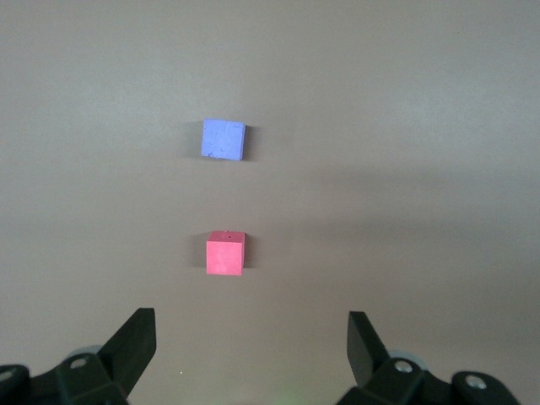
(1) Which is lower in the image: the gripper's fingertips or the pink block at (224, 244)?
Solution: The gripper's fingertips.
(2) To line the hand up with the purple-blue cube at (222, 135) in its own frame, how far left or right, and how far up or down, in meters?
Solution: left by 0.069 and up by 0.142
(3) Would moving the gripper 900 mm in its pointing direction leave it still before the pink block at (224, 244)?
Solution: No.
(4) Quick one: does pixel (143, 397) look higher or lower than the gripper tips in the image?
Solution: Lower.
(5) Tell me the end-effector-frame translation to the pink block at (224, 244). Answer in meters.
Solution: left by 0.071, down by 0.035 and forward by 0.381
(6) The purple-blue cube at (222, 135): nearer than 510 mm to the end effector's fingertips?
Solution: Yes.
